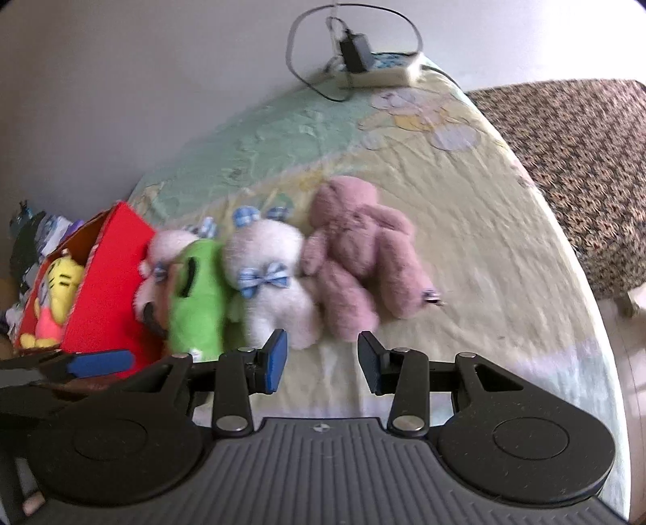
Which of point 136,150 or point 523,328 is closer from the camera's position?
point 523,328

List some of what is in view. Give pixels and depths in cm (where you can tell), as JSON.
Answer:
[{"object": "green plush", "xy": [194, 298], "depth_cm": 24.0}, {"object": "speckled brown cushion", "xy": [572, 162], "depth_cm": 35.8}, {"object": "red box", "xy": [109, 290], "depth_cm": 25.6}, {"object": "pale pink bear", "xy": [162, 250], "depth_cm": 29.5}, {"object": "yellow plush", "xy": [61, 282]}, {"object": "mauve bear", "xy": [363, 250], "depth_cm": 22.9}]

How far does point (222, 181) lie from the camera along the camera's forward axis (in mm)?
459

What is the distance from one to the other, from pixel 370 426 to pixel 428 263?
20.5cm

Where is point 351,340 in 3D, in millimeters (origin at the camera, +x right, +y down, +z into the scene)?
(20, 57, 219)

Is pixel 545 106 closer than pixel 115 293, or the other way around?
pixel 115 293

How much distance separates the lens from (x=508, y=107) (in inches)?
18.92

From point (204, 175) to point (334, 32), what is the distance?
374 millimetres

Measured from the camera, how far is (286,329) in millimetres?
226

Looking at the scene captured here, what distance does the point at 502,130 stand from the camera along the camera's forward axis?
455 mm

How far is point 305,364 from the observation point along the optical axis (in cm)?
23.5

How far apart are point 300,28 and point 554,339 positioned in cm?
61.5

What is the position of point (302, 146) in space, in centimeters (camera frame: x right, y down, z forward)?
(-3.2, -17.1, 41.9)

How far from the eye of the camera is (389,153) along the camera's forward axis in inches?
13.26

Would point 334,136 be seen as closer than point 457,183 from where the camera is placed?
No

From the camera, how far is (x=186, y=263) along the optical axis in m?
0.25

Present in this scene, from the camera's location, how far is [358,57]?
0.40 metres

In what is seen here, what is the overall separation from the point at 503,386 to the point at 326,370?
172mm
